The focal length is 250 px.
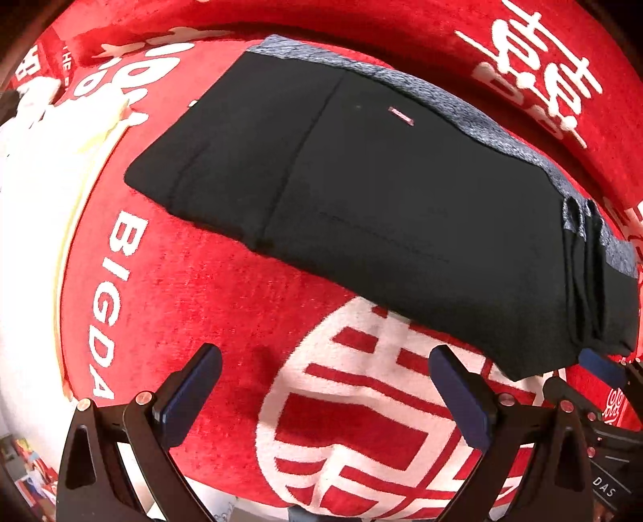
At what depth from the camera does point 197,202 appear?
14.1 cm

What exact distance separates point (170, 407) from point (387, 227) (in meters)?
0.14

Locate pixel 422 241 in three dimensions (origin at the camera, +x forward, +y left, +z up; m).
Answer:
(0.139, -0.060, 0.019)

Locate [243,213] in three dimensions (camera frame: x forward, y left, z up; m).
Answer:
(0.139, 0.046, 0.036)

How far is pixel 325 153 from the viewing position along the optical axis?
0.476 ft

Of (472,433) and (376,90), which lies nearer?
(472,433)

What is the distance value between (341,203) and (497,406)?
0.13 meters

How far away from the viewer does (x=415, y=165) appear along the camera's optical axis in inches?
5.82

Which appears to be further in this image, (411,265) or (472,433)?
(411,265)

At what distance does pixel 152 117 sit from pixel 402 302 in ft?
0.88

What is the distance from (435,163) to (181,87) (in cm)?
24.9

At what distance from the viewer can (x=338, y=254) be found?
13.7 centimetres

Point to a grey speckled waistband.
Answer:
(462, 113)

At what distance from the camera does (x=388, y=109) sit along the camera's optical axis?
154 mm

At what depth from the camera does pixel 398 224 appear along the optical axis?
140mm

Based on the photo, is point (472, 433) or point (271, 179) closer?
point (472, 433)

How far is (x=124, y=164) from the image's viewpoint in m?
0.15

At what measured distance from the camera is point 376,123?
151 millimetres
